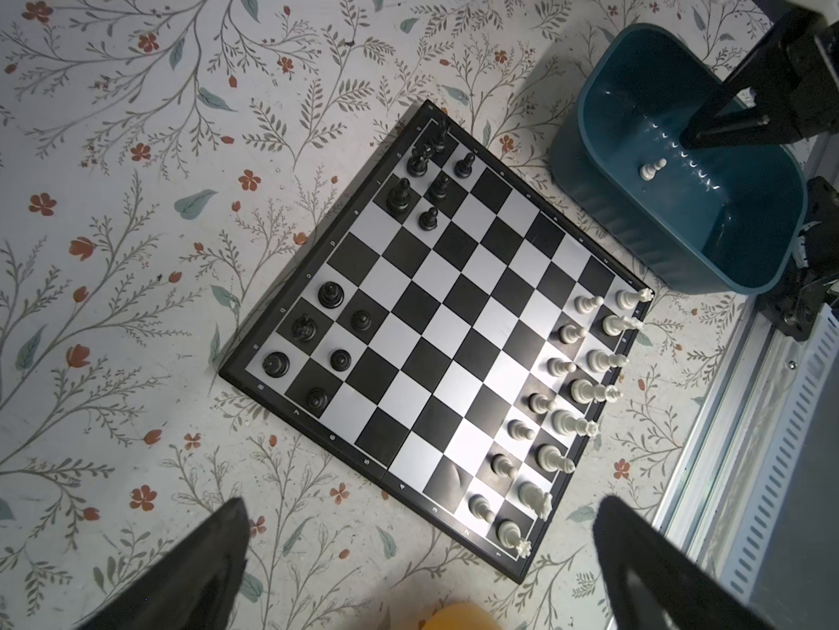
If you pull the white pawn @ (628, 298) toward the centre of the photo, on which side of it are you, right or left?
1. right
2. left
2.
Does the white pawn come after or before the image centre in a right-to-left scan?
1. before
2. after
1.
